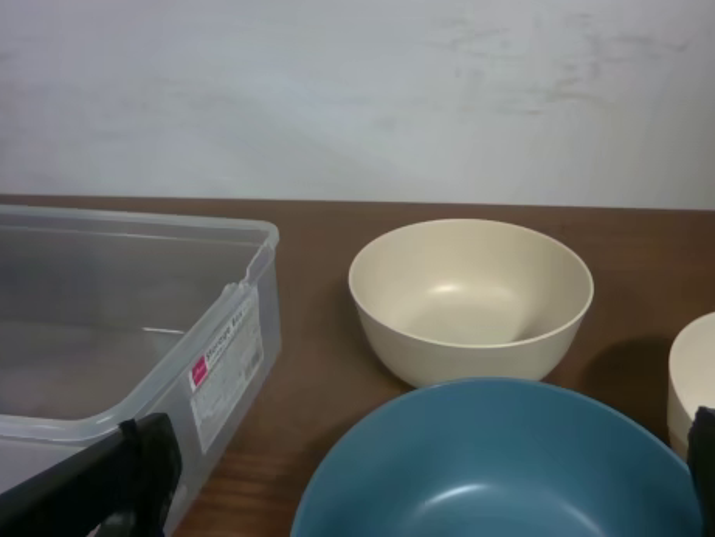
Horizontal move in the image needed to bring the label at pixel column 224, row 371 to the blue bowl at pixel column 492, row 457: right.
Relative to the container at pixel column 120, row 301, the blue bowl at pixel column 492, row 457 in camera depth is closer.
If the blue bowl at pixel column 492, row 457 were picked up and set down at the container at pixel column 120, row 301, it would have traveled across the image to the left.
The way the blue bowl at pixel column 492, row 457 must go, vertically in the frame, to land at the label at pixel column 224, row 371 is up.
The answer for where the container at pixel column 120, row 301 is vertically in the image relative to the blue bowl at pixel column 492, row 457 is up.
